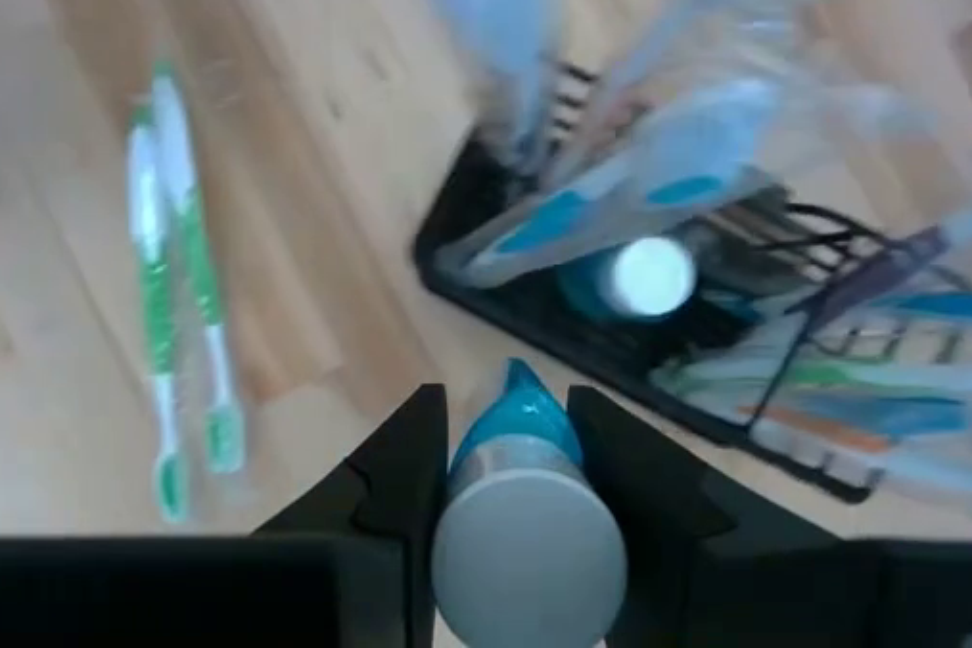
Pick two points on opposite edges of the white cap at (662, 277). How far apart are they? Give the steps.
Physical size ≈ 2.5 cm
Edge pixels: (606, 277), (694, 277)
Apparent size = 694 - 606 = 88 px
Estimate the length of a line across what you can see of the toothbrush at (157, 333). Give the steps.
Physical size ≈ 18.3 cm
Edge pixels: (138, 110), (173, 521)
Apparent size = sqrt((173 - 138)^2 + (521 - 110)^2) = 412 px
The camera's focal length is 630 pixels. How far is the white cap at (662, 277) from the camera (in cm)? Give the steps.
Distance = focal length * physical size / apparent size = 630 * 2.5 / 88 = 17.9 cm
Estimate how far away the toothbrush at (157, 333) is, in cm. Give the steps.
Distance = focal length * physical size / apparent size = 630 * 18.3 / 412 = 28.0 cm
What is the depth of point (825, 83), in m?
0.280
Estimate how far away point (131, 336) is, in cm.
28.3
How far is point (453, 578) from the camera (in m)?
0.067
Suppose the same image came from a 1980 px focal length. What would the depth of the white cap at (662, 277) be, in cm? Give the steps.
Distance = focal length * physical size / apparent size = 1980 * 2.5 / 88 = 56.2 cm
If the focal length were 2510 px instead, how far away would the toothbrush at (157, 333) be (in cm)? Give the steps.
Distance = focal length * physical size / apparent size = 2510 * 18.3 / 412 = 111.5 cm
